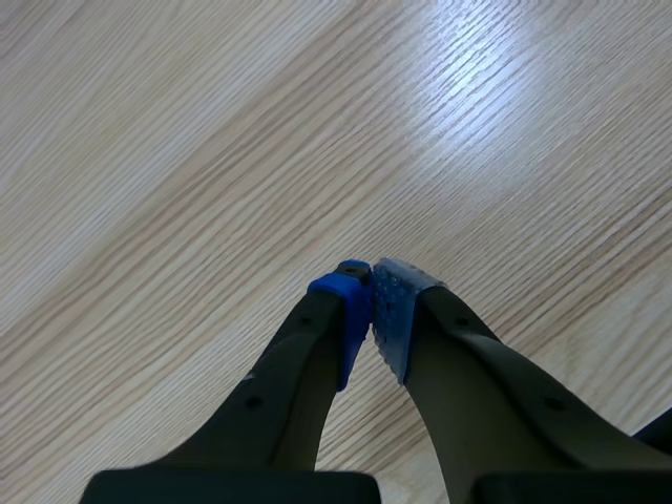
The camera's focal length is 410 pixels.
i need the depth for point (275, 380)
Point (275, 380) sits about 64 mm away.

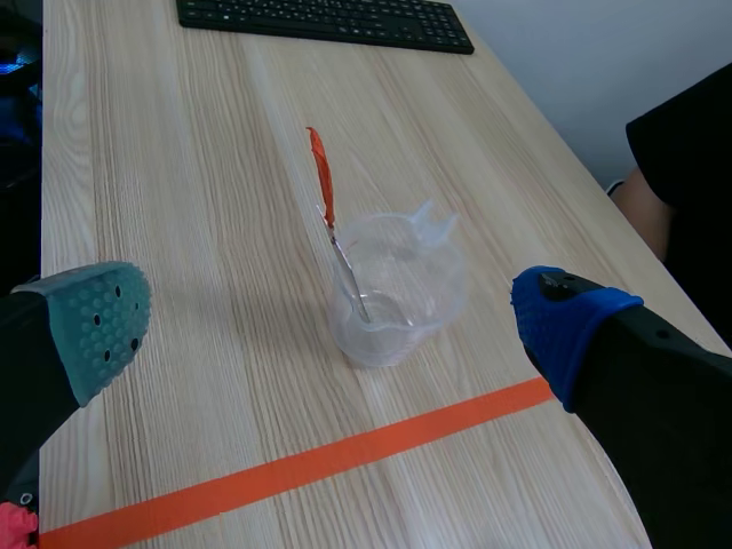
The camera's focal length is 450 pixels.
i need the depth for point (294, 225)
Point (294, 225) sits about 405 mm away.

